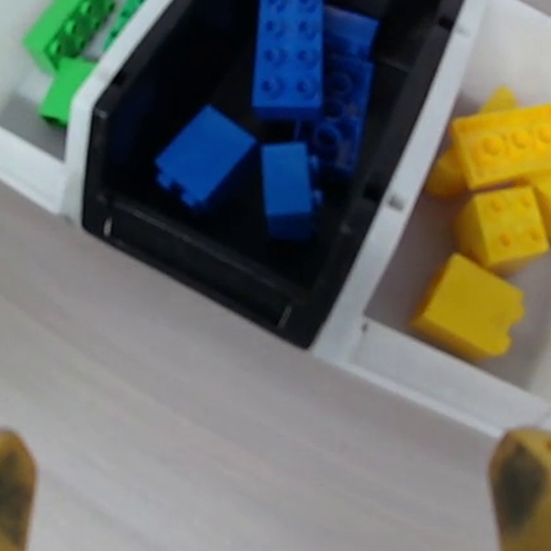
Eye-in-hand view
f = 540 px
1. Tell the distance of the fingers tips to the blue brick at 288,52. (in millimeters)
202
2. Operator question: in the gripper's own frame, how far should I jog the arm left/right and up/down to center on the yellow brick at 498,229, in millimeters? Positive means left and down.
[-100, 27]
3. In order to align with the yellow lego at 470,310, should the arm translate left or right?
right
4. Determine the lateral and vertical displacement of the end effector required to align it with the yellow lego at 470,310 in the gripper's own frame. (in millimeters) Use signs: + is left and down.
[-85, 57]
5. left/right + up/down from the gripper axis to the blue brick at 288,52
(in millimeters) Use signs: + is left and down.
[-7, -34]
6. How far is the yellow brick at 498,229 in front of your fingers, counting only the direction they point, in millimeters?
135
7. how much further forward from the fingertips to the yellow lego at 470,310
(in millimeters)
116
